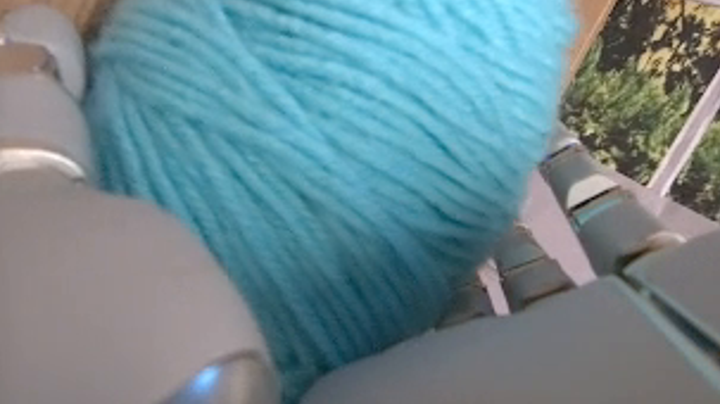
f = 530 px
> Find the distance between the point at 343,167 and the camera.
3.6 inches
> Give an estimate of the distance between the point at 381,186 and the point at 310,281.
0.8 inches
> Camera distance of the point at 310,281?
3.7 inches
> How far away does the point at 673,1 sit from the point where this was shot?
14.4 inches
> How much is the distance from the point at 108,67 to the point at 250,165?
1.4 inches
